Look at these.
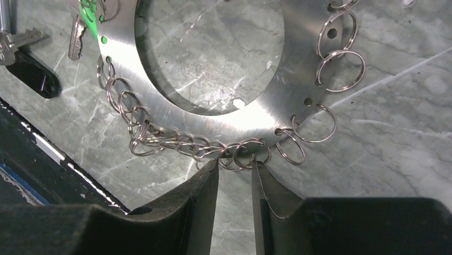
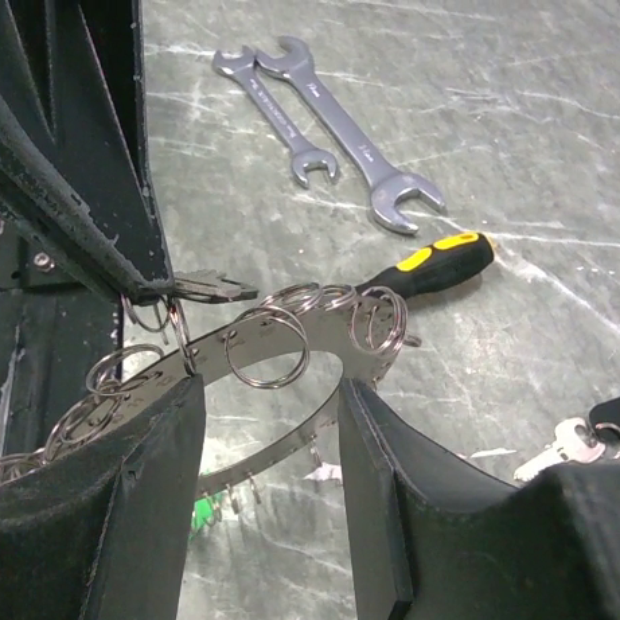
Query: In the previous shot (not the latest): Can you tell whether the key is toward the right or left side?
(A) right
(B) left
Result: (B) left
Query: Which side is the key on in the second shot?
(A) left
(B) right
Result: (B) right
